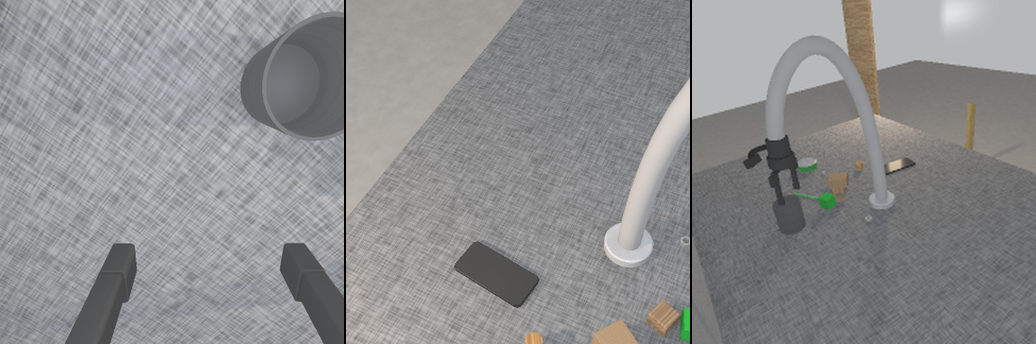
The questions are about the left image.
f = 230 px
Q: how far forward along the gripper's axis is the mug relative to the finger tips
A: Around 0.179 m
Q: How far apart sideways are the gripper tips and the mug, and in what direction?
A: Right 0.131 m
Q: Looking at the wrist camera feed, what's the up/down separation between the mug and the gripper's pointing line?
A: Up 0.090 m
